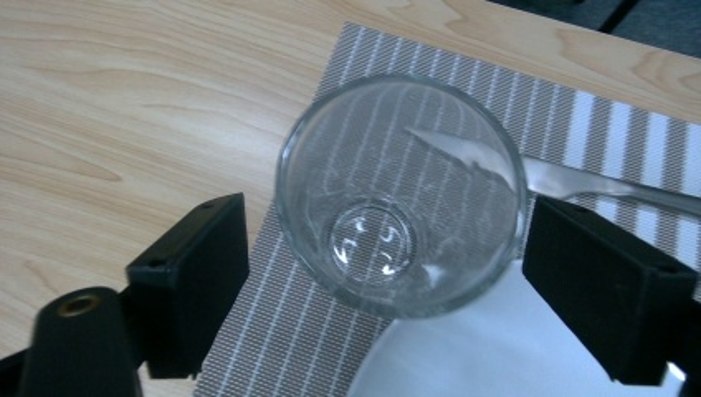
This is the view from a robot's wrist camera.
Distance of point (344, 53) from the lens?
Looks like 22.7 centimeters.
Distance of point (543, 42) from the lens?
Looks like 23.0 centimeters.
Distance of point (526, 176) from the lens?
Looks like 19.6 centimeters.
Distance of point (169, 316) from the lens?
Looks like 6.6 centimeters.
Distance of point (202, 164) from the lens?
Looks like 20.7 centimeters.
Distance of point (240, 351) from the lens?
Looks like 18.0 centimeters.
